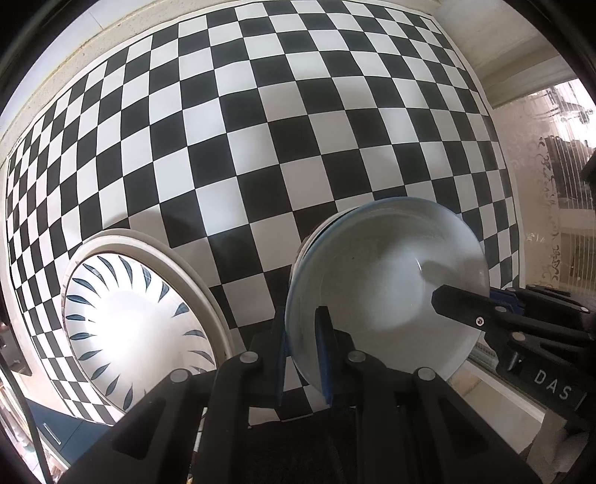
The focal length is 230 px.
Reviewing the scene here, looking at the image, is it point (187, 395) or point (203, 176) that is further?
point (203, 176)

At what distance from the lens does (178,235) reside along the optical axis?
0.182 m

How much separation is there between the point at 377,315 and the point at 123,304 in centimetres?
22.6

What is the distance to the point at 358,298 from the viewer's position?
6.33 inches

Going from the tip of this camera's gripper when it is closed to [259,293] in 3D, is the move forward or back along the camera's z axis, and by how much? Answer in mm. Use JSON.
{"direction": "forward", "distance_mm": 66}

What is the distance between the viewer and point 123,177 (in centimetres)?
16.7

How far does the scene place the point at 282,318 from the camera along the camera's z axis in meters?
0.105

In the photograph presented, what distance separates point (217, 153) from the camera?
17.9 centimetres

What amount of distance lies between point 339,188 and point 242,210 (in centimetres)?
8.8

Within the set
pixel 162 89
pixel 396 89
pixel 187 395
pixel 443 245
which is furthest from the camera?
pixel 396 89

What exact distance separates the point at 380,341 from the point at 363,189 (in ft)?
0.440

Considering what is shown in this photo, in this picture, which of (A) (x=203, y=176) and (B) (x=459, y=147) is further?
(B) (x=459, y=147)

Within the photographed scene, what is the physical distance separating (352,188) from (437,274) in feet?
0.352

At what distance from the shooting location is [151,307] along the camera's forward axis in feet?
0.550

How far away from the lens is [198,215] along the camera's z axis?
18.3 centimetres

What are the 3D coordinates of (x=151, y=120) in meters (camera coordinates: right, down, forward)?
(-0.149, -0.132, 0.164)

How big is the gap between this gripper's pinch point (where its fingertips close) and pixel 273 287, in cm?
7.0

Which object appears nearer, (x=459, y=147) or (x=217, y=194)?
(x=217, y=194)

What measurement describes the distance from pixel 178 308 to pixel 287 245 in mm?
107

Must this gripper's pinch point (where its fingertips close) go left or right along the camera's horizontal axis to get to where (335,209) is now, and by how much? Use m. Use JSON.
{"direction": "right", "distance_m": 0.032}

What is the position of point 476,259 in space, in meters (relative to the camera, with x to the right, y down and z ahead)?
(0.110, 0.004, 0.109)

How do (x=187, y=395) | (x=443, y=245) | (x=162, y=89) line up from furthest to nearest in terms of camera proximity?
(x=162, y=89) → (x=443, y=245) → (x=187, y=395)

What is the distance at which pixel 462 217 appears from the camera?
221mm

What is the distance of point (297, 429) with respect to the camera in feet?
0.677

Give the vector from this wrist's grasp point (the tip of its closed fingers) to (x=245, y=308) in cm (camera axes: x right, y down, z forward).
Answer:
(-4.8, 1.5, 6.5)

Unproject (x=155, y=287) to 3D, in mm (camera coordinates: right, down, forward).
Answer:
(-119, 29, 159)

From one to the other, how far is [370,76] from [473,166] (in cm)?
17.3
